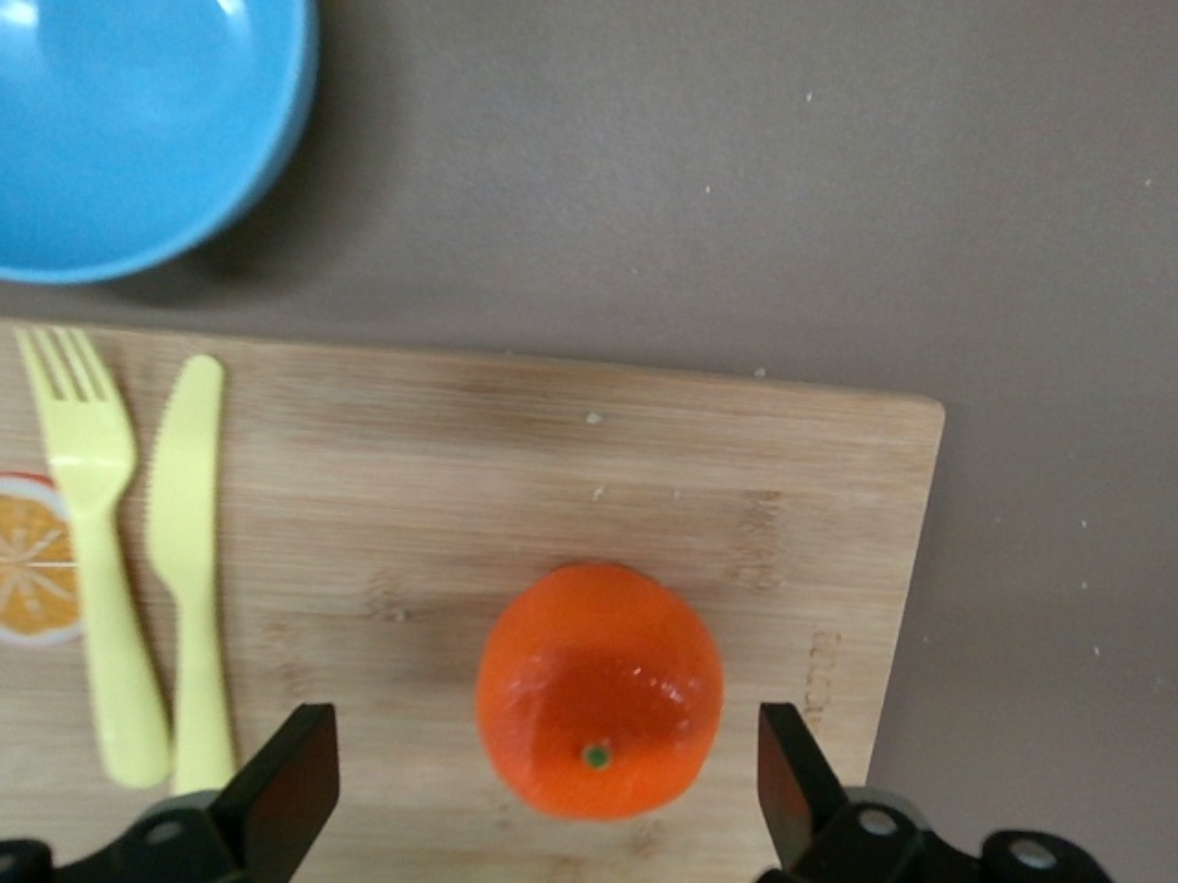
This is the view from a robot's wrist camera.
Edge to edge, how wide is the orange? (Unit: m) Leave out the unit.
0.072
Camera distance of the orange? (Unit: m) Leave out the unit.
0.190
